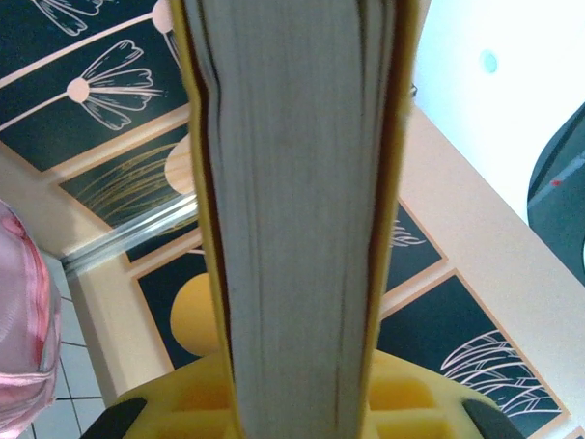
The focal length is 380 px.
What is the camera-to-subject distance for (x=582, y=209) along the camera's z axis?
209.5cm

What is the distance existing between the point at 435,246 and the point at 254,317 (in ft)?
2.78

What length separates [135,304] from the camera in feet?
2.75

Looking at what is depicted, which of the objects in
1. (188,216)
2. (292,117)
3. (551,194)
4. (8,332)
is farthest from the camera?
(551,194)

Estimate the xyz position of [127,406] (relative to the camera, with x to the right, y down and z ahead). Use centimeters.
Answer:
(-3.0, 3.4, 6.9)

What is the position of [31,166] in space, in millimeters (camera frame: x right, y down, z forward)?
(-426, -87, 617)

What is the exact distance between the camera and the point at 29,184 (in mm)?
642

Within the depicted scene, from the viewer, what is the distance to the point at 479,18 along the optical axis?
179.8cm

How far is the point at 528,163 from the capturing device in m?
2.14

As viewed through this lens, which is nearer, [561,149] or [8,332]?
[8,332]

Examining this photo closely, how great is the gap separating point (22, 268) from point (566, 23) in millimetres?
2101

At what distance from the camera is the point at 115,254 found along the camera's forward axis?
88.2cm

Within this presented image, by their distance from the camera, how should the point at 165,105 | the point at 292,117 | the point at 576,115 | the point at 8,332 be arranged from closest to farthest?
the point at 292,117 < the point at 8,332 < the point at 165,105 < the point at 576,115

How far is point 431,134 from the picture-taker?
954mm

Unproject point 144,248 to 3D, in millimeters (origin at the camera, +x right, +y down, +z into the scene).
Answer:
(-346, 68, 890)

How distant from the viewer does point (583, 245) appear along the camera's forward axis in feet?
7.03

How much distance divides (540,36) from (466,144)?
0.67 meters

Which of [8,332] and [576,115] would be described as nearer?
[8,332]

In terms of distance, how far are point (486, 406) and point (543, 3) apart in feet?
6.92

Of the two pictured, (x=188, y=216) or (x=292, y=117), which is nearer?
(x=292, y=117)

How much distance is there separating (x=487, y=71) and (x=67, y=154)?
199.7 cm

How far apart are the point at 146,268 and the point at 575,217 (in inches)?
90.99

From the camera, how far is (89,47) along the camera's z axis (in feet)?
1.68
